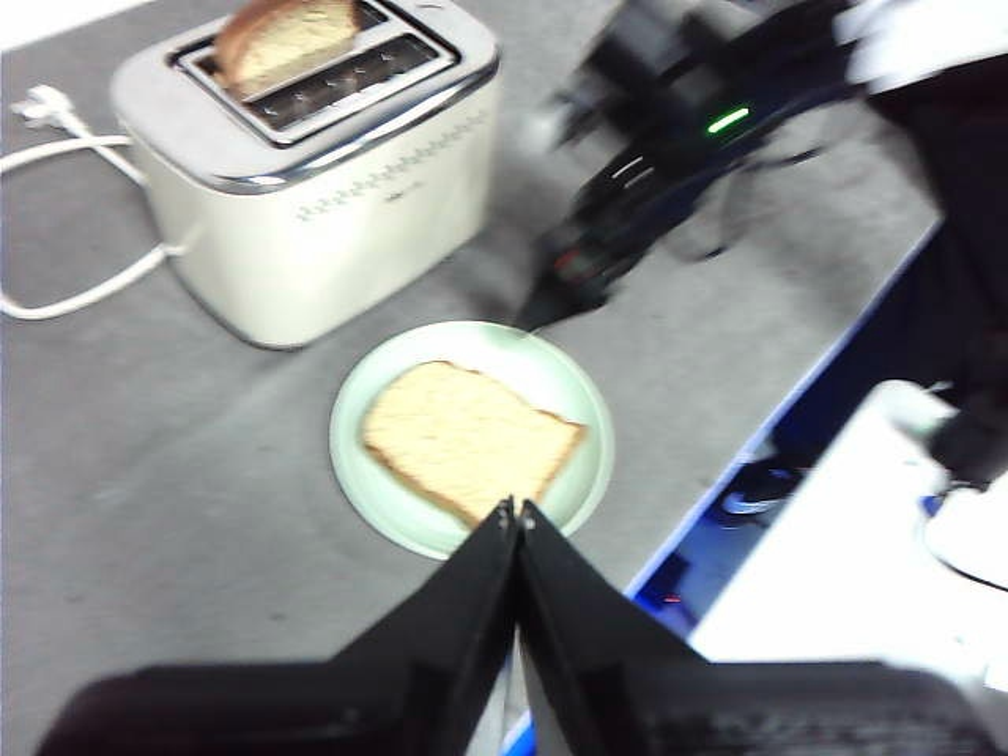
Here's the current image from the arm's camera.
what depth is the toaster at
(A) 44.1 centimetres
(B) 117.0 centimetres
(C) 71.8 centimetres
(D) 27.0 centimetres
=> A
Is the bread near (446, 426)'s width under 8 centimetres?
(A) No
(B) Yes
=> A
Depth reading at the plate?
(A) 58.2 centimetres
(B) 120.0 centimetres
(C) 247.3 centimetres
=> A
